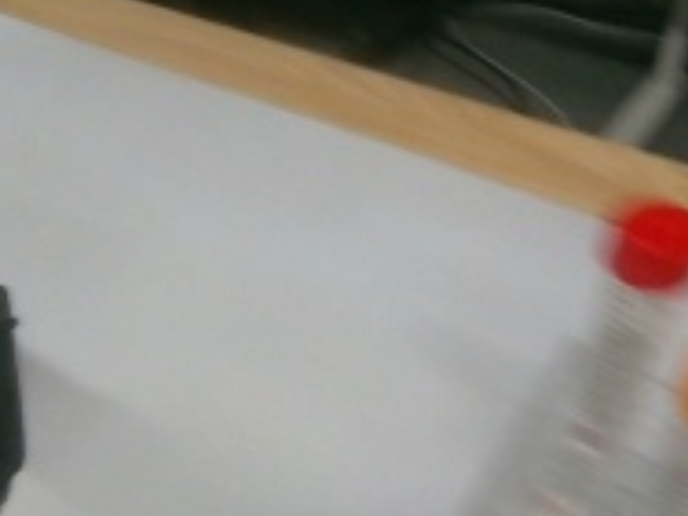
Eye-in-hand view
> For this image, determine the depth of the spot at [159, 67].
48 cm.
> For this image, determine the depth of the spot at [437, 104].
49 cm.
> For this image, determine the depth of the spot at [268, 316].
33 cm.
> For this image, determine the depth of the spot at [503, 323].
32 cm.
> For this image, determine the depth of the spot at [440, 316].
33 cm.
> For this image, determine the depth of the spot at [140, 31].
57 cm.
